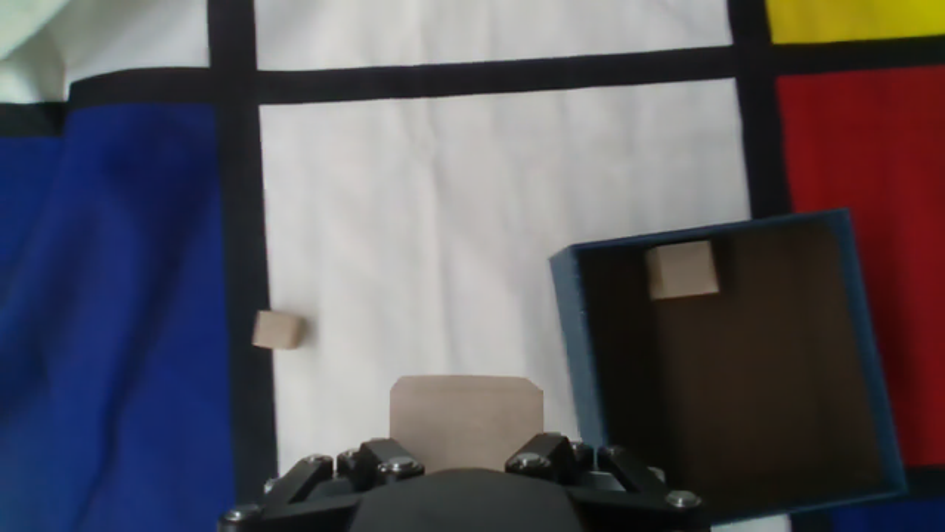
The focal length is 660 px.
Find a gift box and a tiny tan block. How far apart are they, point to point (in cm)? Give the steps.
Gift box: pixel (724, 359), depth ≈ 40.0 cm
Tiny tan block: pixel (681, 263), depth ≈ 37.5 cm
Difference in the image plane ≈ 6.6 cm
Depth difference = 40.0 − 37.5 = 2.5 cm
Distance = √(difference in the image plane² + depth difference²) = √(6.6² + 2.5²) = 7.1 cm
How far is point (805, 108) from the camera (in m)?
0.419
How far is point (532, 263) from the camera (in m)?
0.403
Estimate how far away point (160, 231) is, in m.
0.389
